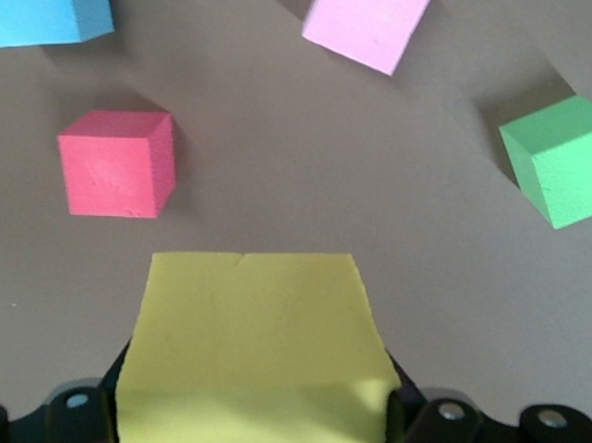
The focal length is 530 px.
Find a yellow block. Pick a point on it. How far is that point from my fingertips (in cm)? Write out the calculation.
Where the fingertips would meet: at (259, 370), depth ≈ 16.4 cm
Yellow block: at (256, 382), depth ≈ 11.0 cm
Ahead = object depth - fingertip depth = 11.0 - 16.4 = -5.4 cm
Right of the fingertips ≈ 0.3 cm
Down from the fingertips ≈ -1.8 cm
Total distance = √(ahead² + right² + down²) = √((-5.4)² + 0.3² + (-1.8)²) = 5.7 cm
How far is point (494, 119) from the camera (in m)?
0.398
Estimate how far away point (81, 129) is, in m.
0.366
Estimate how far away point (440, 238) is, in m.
0.438
